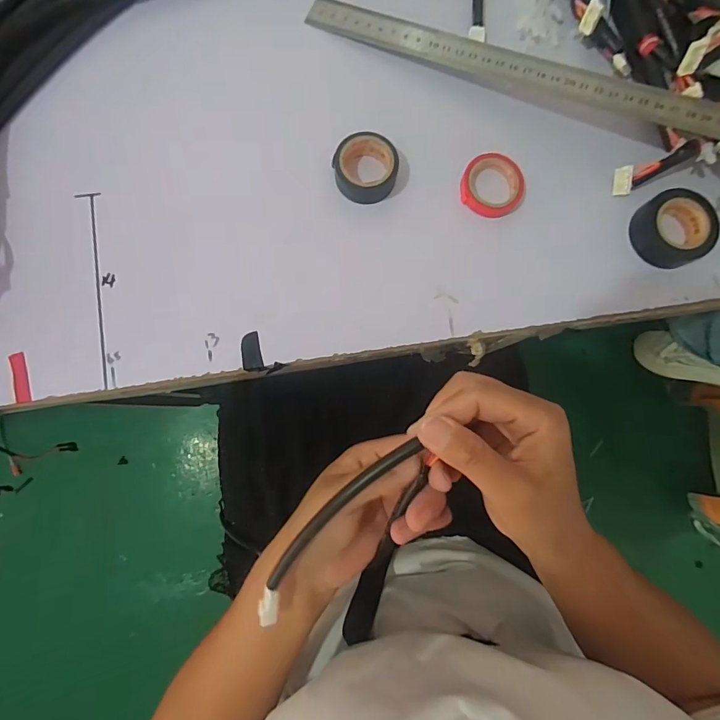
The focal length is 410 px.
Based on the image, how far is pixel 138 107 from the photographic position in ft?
1.095

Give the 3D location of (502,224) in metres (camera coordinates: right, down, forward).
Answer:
(0.134, -0.127, 0.389)

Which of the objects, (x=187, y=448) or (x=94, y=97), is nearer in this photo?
(x=94, y=97)

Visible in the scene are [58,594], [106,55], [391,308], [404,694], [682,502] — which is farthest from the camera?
[58,594]

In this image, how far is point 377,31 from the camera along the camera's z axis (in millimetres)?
310

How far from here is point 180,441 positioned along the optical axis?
1064 millimetres

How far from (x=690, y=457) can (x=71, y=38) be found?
1.348 metres

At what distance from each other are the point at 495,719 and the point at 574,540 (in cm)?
9.9

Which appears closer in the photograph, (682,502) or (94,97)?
(94,97)

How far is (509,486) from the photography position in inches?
8.26

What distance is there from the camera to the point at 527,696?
0.224m

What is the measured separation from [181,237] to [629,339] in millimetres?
1136

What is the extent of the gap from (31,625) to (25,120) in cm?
171.3

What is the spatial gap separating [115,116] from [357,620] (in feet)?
1.481

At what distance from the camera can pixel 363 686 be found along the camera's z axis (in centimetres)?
25.0

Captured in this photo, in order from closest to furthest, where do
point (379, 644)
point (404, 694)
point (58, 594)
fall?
point (404, 694), point (379, 644), point (58, 594)

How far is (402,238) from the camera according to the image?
17.21 inches

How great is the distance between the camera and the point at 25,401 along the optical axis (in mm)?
273

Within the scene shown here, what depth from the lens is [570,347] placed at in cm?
109.1

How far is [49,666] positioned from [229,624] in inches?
66.70

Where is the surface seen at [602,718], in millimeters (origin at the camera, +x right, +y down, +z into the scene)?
(126, 187, 216)

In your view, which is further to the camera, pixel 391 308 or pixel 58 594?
pixel 58 594

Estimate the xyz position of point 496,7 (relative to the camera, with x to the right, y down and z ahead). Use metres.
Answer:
(0.107, -0.276, 0.324)
